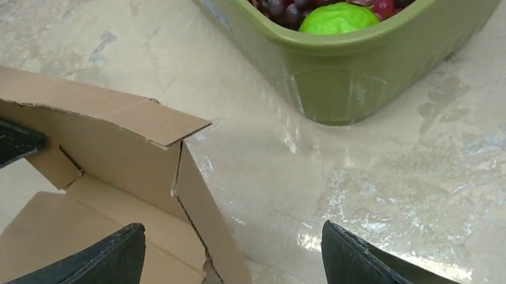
Given that the box near [108, 186] won't move, must the green basket near [339, 79] go left or right to reach it?
A. left
B. right
A
Which direction on screen, down or up, brings the box near [108, 186] to the green basket near [339, 79]?
A. down
B. up
B
Would the fingertips undershoot the box near [108, 186] if the gripper advanced 0.071 meters?
A. No
B. Yes
B
Is a 0.2 meters forward movement of the gripper going to undershoot the green basket near [339, 79] with the fingertips?
A. No
B. Yes
A
